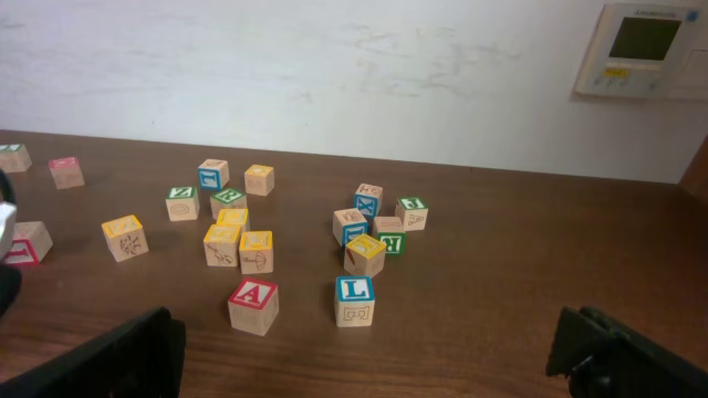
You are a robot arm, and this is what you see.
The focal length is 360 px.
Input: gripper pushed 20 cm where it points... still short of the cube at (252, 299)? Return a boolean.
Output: false
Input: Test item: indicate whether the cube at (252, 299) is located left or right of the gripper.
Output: left
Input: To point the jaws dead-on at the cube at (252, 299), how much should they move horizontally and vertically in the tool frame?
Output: 7.9 cm to the left; 12.1 cm down
